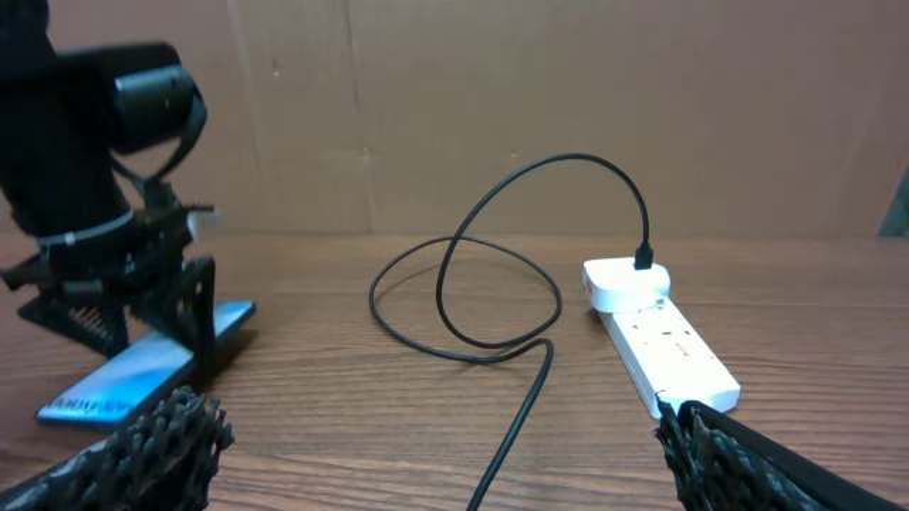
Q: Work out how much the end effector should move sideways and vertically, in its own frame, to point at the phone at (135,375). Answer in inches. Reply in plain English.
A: To line the gripper up with the phone at (135,375) in its own frame, it should move 9.2 inches to the left and 5.9 inches down.
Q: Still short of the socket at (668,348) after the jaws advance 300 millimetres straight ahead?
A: no
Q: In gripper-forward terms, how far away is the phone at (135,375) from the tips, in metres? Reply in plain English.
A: The approach-axis offset between the TCP and the phone at (135,375) is 0.195 metres.
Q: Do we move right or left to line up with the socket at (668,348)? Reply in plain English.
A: The socket at (668,348) is positioned to the gripper's right.
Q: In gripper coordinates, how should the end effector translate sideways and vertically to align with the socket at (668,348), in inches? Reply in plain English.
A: The sideways and vertical offset from the gripper's axis to the socket at (668,348) is 6.5 inches to the right and 5.6 inches down.
